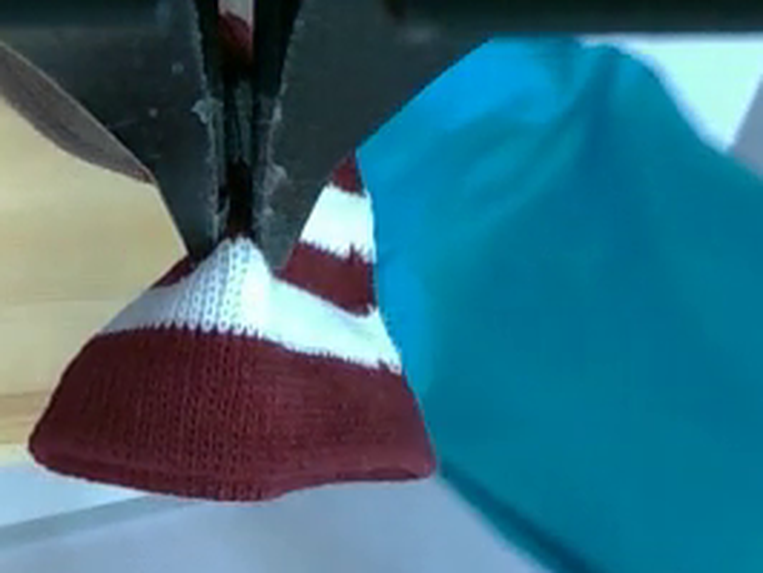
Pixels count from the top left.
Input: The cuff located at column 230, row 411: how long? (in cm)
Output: 5.1 cm
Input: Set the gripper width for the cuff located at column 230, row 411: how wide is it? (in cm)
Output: 1.9 cm
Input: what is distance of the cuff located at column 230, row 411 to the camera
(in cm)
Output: 13.2 cm
